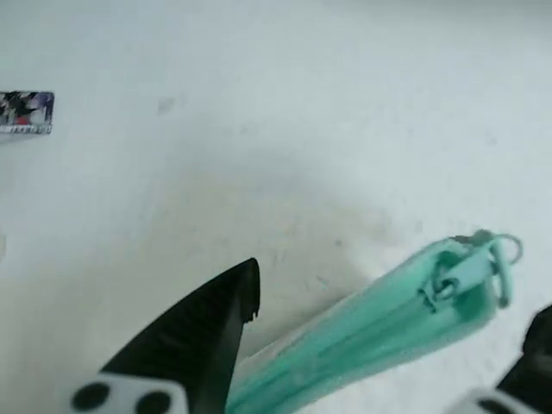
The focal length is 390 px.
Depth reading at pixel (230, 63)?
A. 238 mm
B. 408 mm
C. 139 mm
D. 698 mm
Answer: B
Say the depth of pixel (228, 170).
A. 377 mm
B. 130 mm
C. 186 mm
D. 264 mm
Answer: A
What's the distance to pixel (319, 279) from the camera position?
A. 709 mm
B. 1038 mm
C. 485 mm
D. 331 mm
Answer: D
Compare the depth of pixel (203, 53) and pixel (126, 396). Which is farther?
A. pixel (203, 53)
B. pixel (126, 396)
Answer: A
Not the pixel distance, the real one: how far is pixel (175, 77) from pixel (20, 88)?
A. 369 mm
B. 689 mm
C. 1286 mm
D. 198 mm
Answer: D
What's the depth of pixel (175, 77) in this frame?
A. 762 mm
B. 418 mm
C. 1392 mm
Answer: B
